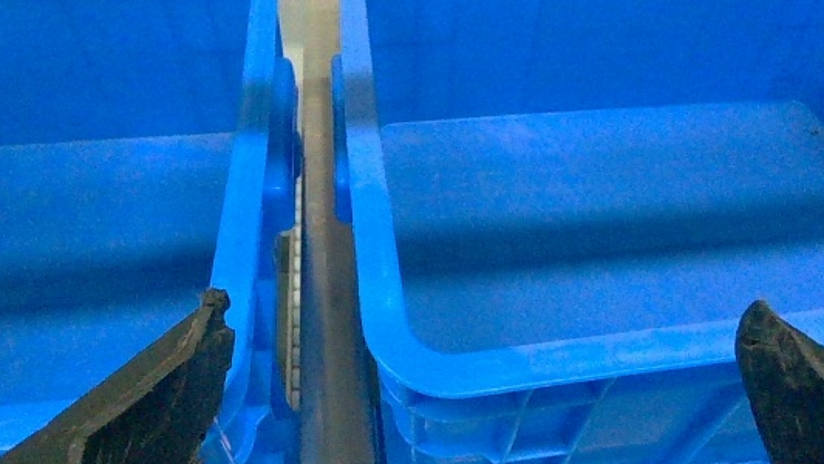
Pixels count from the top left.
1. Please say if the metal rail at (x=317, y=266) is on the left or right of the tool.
left
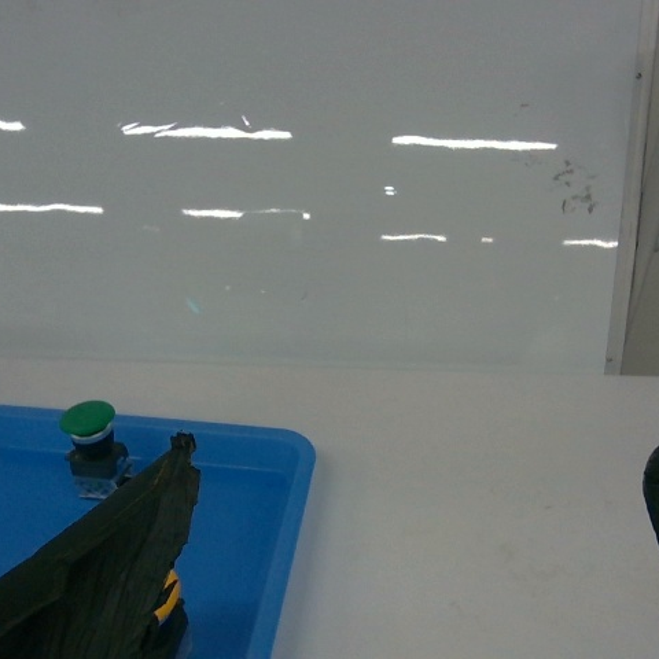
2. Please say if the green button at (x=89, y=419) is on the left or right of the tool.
left
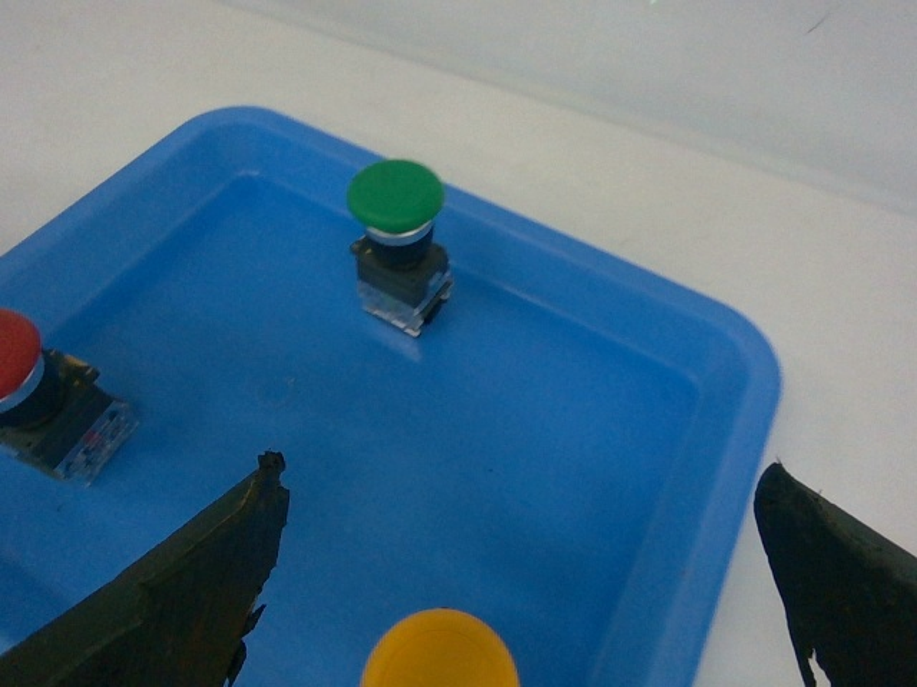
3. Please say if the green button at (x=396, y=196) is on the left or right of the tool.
left
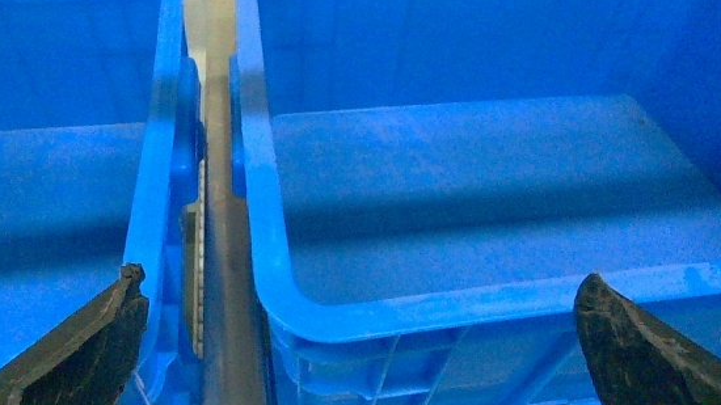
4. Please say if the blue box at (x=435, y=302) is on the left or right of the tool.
right
